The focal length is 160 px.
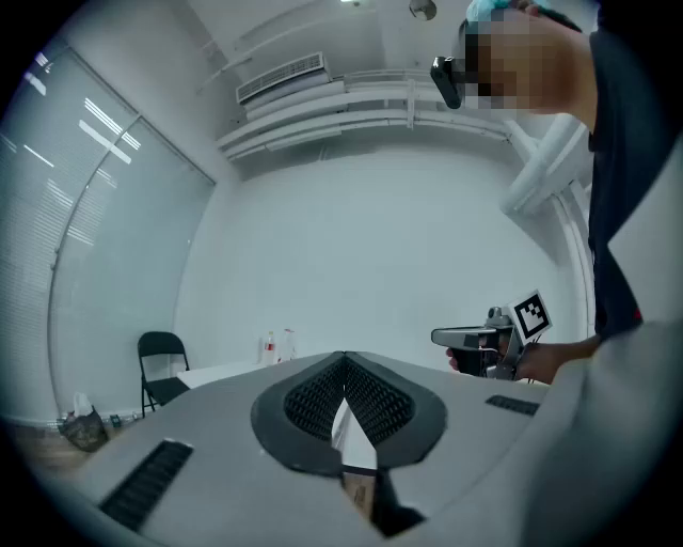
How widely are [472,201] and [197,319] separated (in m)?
2.713

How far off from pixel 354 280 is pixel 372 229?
403 millimetres

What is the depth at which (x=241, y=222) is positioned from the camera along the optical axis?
1513mm

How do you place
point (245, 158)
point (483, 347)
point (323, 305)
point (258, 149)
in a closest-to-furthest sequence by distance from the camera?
1. point (483, 347)
2. point (323, 305)
3. point (258, 149)
4. point (245, 158)

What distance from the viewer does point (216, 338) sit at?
3.871ft

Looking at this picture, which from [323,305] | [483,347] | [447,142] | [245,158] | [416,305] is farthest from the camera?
[245,158]

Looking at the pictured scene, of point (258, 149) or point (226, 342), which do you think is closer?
point (226, 342)

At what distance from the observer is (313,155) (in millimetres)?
1581

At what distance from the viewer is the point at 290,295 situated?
1139 mm

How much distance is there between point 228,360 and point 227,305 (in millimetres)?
484

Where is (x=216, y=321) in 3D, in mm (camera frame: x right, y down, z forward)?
(-1164, 445, 1229)

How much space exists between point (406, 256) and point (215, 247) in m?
1.904

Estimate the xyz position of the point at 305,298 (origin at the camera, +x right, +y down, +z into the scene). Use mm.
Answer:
(-258, 181, 1106)

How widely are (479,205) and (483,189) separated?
0.709 ft

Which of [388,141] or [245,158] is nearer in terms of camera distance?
[388,141]

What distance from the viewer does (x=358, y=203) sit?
4.056ft

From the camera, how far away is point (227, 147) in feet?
4.541

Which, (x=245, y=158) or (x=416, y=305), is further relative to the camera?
(x=245, y=158)

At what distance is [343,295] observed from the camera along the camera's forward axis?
105.4cm

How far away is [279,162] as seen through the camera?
1701 mm

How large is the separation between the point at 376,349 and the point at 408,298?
371mm

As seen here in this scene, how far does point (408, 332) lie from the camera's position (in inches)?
35.26

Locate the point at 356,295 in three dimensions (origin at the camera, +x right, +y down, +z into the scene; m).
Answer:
(0.094, 0.147, 1.033)
